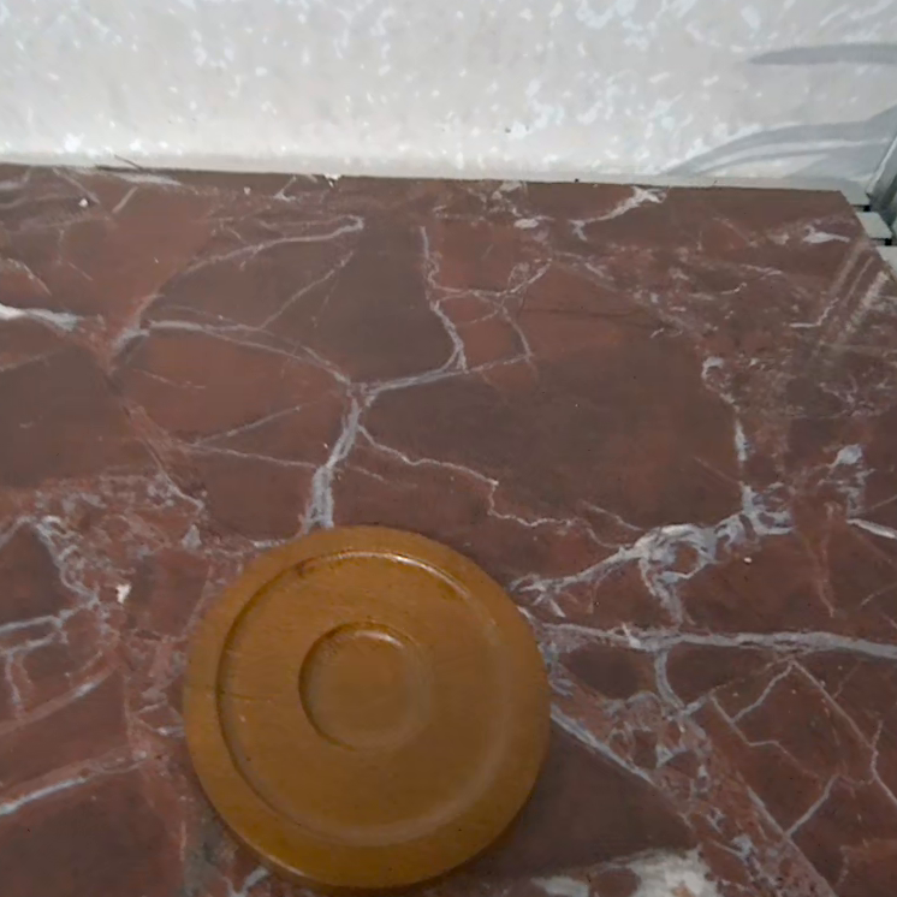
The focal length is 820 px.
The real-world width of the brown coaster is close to 10.7 centimetres.
